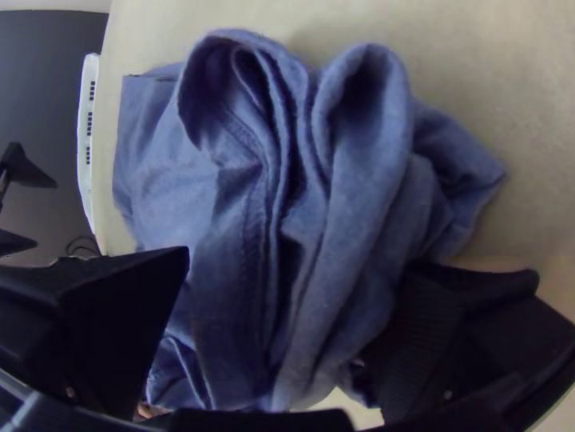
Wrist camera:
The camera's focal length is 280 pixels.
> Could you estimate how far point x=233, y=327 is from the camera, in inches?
3.7 in
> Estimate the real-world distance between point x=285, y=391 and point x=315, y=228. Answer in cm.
6.3 cm
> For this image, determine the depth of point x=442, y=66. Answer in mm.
71 mm
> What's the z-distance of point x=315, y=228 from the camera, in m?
0.081 m
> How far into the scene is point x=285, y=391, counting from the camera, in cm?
8.7 cm
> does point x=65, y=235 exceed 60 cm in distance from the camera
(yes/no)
yes
